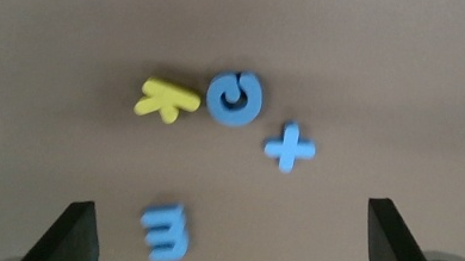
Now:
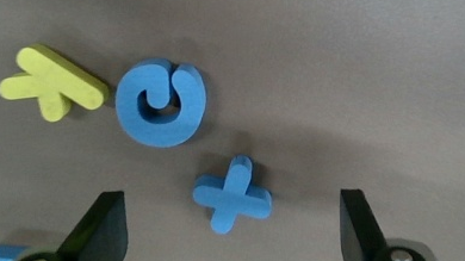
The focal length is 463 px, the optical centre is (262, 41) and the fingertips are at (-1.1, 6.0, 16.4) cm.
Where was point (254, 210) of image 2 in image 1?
[305, 153]
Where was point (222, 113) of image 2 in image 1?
[273, 96]
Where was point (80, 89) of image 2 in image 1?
[184, 100]
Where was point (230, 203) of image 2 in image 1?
[289, 152]
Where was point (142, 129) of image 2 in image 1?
[226, 117]
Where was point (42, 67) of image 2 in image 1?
[158, 90]
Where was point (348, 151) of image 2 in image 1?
[358, 104]
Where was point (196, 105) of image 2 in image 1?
[256, 96]
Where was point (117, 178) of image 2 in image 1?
[215, 151]
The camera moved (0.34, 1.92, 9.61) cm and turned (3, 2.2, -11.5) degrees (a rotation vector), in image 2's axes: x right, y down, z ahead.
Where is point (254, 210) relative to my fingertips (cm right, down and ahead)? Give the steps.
In image 1: (305, 153)
Lens distortion: small
Without the rotation = (305, 153) rotated by (-3, -2.2, 11.5) degrees = (262, 183)
Disparity in y = 183 - 210 = -27 px
Pixels from centre = 183 - 41 = 142 px
Depth = (focal length * move down - pixels from centre * move ahead) / disparity = (463 * 1.92 - 142 * 9.61) / (-27) = (888.96 - 1364.62) / (-27) = -475.66 / (-27) = 17.6 cm
Right of the camera = (x - centre x) * depth / focal length = (254 - 262) * 17.6 / 463 = -0.3 cm
Down from the camera = (y - centre y) * depth / focal length = (210 - 41) * 17.6 / 463 = 6.4 cm
From the fingertips = (right, down, depth) - fingertips = (-0.3, 6.4, 17.6) - (-1.1, 6.0, 16.4) = (0.8, 0.4, 1.2) cm
Is that point where the fingertips would close? maybe
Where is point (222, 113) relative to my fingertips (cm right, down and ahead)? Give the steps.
In image 1: (273, 96)
Lens distortion: small, but there's too little parallax to triangulate reliably
Depth by eye ≈ 17.1 cm
Right of the camera = (x - centre x) * depth / focal length = (222 - 262) * 17.1 / 463 = -1.5 cm
Down from the camera = (y - centre y) * depth / focal length = (113 - 41) * 17.1 / 463 = 2.7 cm
From the fingertips = (right, down, depth) - fingertips = (-1.5, 2.7, 17.1) - (-1.1, 6.0, 16.4) = (-0.4, -3.3, 0.7) cm
Is that point where the fingertips would close? no
